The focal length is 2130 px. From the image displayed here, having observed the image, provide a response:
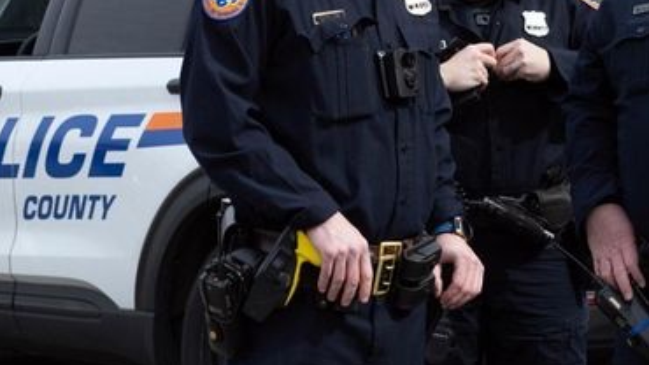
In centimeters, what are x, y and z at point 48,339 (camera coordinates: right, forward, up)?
(-90, 705, -51)

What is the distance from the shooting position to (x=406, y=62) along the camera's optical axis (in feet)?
13.9

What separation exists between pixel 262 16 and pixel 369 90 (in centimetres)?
25

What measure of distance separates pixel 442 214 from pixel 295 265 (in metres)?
0.45

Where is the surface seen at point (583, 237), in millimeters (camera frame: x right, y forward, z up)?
(589, 4827, -126)

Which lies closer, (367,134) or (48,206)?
(367,134)

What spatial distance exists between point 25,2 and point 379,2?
3275 millimetres

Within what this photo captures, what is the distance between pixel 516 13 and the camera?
5.29m

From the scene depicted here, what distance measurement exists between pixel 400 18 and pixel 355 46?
0.47 feet

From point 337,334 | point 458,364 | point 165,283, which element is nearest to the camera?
point 337,334

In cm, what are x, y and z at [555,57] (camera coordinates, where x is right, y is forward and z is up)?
(56, 515, 31)

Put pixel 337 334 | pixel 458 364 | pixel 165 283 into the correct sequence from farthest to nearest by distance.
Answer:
pixel 165 283, pixel 458 364, pixel 337 334

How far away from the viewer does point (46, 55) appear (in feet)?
23.2

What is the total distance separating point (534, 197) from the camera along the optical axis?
5.15 meters

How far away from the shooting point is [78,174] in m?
6.85

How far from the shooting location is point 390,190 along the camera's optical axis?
4215mm

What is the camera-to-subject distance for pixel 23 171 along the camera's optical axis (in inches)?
277

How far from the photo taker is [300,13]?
13.7ft

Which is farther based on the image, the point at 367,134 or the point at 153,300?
the point at 153,300

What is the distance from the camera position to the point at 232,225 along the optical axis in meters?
4.35

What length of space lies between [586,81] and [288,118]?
0.77m

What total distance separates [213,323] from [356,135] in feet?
1.54

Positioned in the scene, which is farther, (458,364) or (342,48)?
(458,364)
